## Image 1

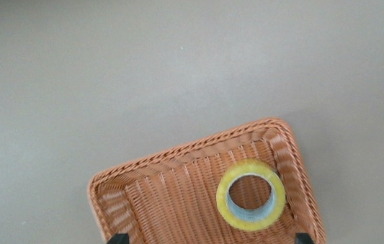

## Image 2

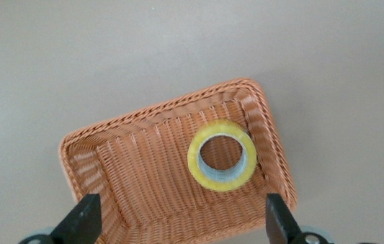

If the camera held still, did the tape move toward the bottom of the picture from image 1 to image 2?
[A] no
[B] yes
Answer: A
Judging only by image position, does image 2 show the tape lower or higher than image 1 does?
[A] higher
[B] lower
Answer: A
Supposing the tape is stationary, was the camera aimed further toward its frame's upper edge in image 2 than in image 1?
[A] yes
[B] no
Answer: B
